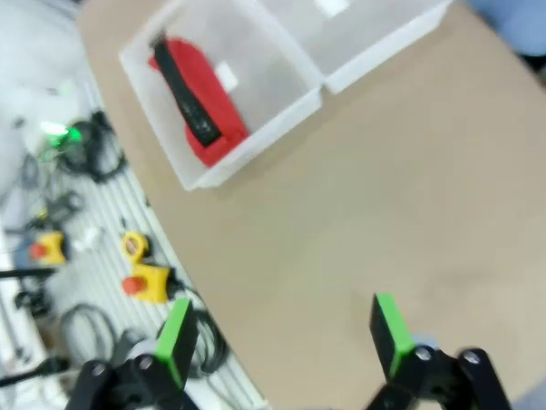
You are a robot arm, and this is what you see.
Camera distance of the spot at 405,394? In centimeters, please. approximately 8.5 cm
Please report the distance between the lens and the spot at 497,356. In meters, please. approximately 0.337 m
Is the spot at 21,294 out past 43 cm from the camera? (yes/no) yes
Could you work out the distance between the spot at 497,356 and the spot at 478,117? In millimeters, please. approximately 322 mm
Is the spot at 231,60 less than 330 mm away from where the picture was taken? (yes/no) no
